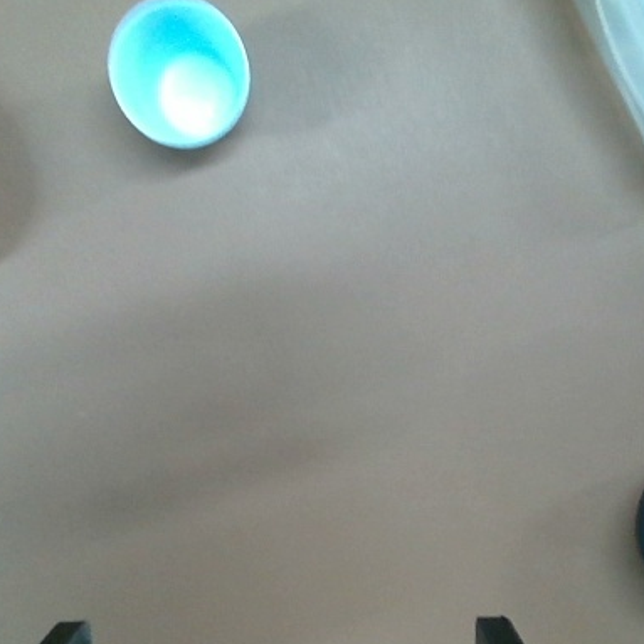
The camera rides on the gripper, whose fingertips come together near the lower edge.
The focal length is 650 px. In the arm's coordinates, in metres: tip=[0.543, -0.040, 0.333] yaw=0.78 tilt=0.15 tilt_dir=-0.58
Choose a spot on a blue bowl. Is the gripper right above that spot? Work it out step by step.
Blue bowl: at (179, 58)
Where the gripper would land: (297, 354)
Gap right in the image ≈ -0.074 m
Gap up in the image ≈ 0.203 m
Image right, in the arm's axes = (cos(yaw), sin(yaw)) = (cos(0.78), sin(0.78)) = (0.711, 0.703)
Image up, in the arm's axes = (-sin(yaw), cos(yaw)) = (-0.703, 0.711)
Move = gap right × image right + gap up × image up = -0.074 × (0.711, 0.703) + 0.203 × (-0.703, 0.711) = (-0.195, 0.092) m
Target = tip + move = (0.543, -0.040) + (-0.195, 0.092) = (0.348, 0.052) m
Distance to move = √((-0.195)² + 0.092²) = 0.216 m
Lined up (within 0.02 m)? 0.216 ≥ 0.02, so no
